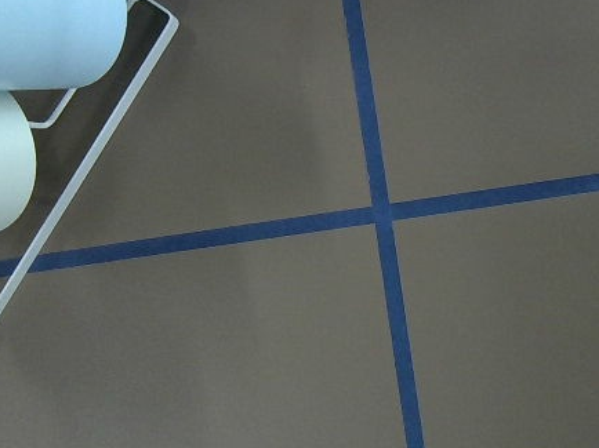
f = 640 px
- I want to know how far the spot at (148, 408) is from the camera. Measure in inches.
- 14.9 inches
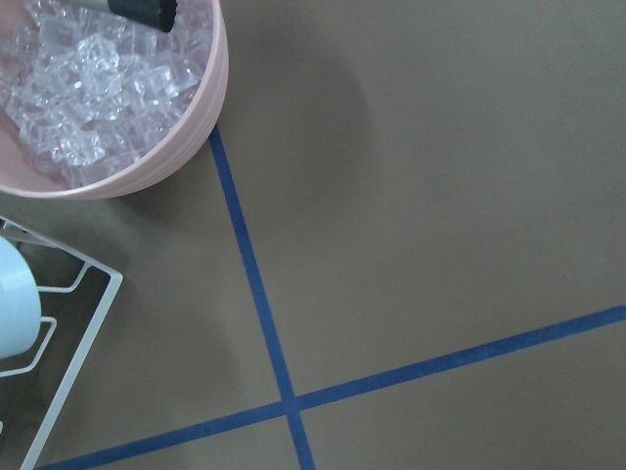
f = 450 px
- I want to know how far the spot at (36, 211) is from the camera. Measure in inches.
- 14.4 inches
